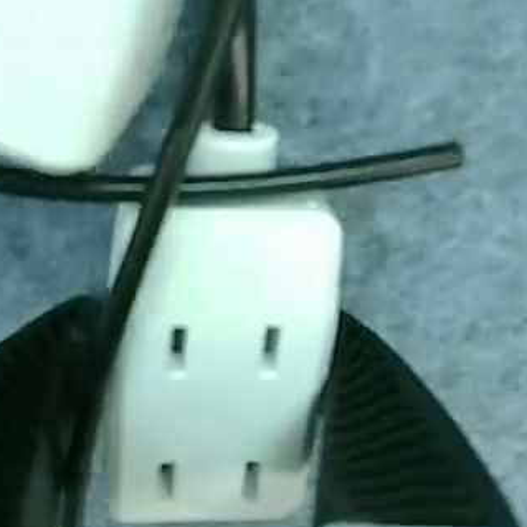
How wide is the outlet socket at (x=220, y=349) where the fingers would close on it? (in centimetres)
2.9 cm.
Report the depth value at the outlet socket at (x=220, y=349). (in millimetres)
102 mm.
